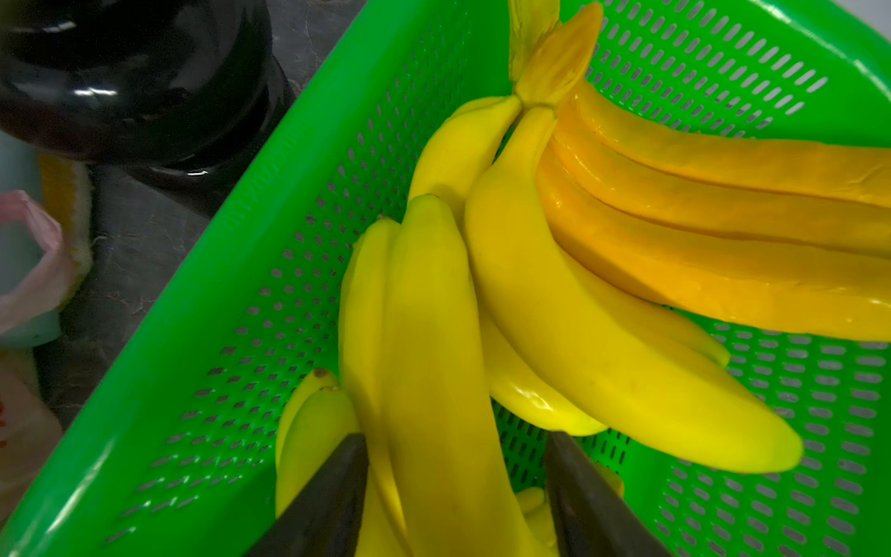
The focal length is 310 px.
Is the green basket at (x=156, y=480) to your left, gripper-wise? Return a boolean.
true
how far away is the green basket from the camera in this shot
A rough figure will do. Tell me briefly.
About 100 mm.
